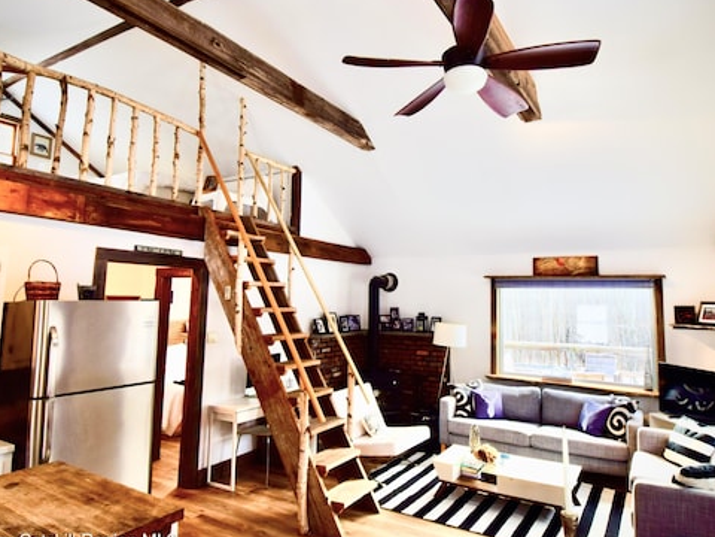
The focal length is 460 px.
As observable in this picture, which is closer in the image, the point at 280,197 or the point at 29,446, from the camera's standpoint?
the point at 29,446

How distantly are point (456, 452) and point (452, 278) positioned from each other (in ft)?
8.83

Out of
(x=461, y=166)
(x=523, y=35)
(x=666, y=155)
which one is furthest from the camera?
(x=461, y=166)

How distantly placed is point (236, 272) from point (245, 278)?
0.11m

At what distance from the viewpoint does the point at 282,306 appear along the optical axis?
14.7ft

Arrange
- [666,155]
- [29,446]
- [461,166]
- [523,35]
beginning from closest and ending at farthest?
[29,446]
[523,35]
[666,155]
[461,166]

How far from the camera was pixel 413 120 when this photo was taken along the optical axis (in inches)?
186

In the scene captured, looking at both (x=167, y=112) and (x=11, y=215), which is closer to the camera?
(x=11, y=215)

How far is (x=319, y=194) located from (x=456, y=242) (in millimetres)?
1999

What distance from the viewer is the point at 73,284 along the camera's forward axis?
12.0 ft

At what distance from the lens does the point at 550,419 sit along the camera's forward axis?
526 cm

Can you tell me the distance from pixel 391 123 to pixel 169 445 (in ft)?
15.0

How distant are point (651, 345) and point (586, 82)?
319cm

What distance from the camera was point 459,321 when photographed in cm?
645

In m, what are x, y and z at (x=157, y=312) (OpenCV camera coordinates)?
(-1.57, 0.34, 3.72)

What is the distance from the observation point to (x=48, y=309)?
3.05 m

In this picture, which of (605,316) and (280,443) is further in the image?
(605,316)

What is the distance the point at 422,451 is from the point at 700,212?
4.02 meters

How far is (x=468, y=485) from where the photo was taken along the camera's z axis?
3.94 metres

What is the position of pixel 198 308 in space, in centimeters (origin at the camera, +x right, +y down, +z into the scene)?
(-158, 39, 469)

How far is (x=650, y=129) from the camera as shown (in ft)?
13.2

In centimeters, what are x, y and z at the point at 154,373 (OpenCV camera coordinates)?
(-159, 82, 371)

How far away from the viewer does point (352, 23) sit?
155 inches
